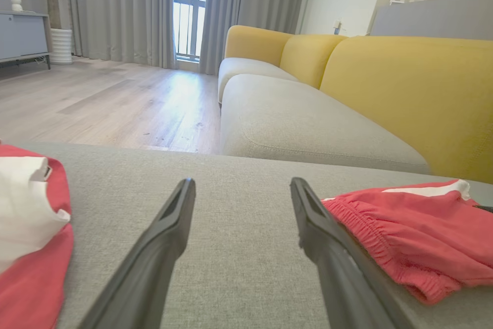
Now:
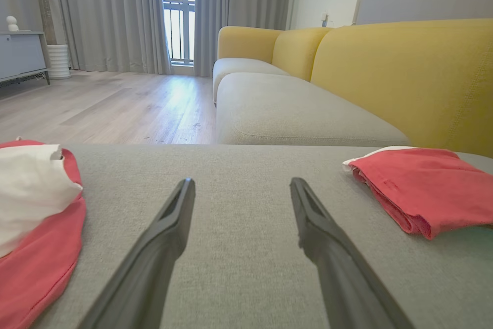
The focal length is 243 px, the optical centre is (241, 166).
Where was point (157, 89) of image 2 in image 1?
[161, 83]
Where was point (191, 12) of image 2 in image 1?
[201, 7]
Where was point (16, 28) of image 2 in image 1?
[19, 9]
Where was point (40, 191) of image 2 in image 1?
[13, 224]
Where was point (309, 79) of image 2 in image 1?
[318, 87]
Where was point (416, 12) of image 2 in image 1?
[436, 28]
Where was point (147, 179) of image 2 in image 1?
[151, 201]
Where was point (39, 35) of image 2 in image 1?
[43, 18]
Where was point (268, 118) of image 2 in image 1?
[281, 128]
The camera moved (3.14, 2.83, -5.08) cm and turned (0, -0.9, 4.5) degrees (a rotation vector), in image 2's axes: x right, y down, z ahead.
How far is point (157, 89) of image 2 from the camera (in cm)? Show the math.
Same point in image 1: (161, 83)
Lens distortion: small
Corrected for the turn = (161, 83) rotated by (0, 0.9, -4.5) degrees = (159, 90)
Parallax in x = 159 − 157 = 2 px, too small to triangulate
Depth by eye ≈ 255.7 cm
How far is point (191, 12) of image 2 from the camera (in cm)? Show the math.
Same point in image 1: (201, 7)
Lens distortion: small
Corrected for the turn = (201, 7) rotated by (0, 0.9, -4.5) degrees = (193, 11)
Parallax in x = 193 − 191 = 2 px, too small to triangulate
Depth by eye ≈ 331.7 cm
